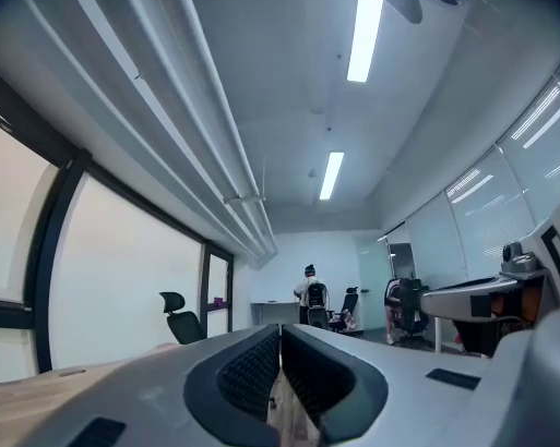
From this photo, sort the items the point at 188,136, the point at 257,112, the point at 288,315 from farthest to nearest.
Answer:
the point at 288,315
the point at 257,112
the point at 188,136

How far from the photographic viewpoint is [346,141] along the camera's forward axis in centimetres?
238.5

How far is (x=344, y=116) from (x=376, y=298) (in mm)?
3384

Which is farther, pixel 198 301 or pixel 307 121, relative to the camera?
pixel 307 121

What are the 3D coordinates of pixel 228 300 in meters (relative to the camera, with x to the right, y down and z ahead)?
(-0.845, 1.253, 2.449)

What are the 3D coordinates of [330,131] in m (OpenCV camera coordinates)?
(0.718, -1.341, 2.223)

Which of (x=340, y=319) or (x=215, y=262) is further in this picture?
(x=340, y=319)

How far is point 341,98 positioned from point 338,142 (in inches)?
28.40

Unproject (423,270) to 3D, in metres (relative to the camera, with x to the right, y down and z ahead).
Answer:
(2.489, 0.749, 2.274)

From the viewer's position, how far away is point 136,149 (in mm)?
719

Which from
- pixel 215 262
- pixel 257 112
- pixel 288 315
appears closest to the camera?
pixel 257 112

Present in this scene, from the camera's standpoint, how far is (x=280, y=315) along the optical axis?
9.945ft

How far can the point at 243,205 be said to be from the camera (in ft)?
5.609

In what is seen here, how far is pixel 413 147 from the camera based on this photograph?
2.297 metres

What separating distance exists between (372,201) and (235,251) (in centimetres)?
357.0

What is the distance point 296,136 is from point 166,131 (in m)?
1.859

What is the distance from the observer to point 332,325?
8.335 feet

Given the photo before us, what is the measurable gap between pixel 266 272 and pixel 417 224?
10.083 feet

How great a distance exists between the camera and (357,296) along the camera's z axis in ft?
9.463

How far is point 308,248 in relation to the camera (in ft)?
11.841

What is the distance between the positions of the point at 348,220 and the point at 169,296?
12.418ft

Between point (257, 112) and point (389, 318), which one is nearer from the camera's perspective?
point (257, 112)

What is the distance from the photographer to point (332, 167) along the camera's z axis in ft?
7.372
